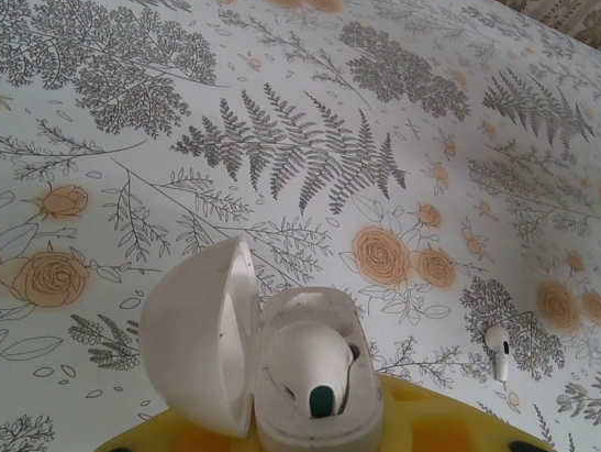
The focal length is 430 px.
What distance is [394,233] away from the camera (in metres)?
0.277

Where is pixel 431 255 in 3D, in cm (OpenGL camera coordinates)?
(8.6, -2.0, -27.9)

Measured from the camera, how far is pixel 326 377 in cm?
6.2

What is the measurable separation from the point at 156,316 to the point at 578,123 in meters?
0.511

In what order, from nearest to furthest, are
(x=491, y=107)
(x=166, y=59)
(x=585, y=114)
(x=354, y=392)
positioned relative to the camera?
(x=354, y=392), (x=166, y=59), (x=491, y=107), (x=585, y=114)

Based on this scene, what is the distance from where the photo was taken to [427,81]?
375 millimetres

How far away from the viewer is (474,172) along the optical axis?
1.111 ft

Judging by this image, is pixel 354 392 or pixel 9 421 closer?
pixel 354 392

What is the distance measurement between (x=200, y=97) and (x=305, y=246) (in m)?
0.116

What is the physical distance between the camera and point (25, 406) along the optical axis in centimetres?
16.4

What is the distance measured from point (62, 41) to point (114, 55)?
0.093ft

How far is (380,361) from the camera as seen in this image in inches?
9.02

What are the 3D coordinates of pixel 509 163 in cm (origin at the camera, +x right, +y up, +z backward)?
(17.9, 5.4, -36.3)

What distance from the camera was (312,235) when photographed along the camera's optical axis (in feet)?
0.826

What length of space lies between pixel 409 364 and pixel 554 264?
0.168 m

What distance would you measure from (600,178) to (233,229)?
37.7 cm

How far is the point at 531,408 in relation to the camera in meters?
0.250

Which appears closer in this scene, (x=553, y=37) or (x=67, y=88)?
(x=67, y=88)

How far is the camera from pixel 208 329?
57mm

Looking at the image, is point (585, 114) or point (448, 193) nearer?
point (448, 193)

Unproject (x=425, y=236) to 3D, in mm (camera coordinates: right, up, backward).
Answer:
(84, -7, -285)

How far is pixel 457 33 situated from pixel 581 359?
1.075ft

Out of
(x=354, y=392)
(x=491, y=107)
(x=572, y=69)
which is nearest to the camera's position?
(x=354, y=392)
